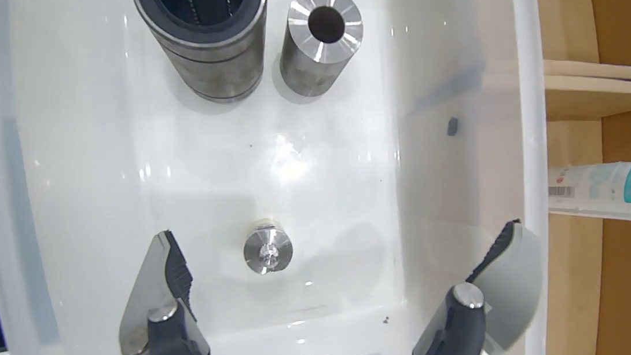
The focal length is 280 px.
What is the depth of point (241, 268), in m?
0.186
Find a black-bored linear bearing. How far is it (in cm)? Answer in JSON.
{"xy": [201, 6], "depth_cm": 13.6}
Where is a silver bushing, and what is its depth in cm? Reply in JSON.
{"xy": [321, 37], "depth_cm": 14.6}
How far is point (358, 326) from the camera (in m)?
0.210
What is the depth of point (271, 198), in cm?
18.6
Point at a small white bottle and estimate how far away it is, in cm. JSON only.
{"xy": [621, 191], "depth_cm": 16.7}
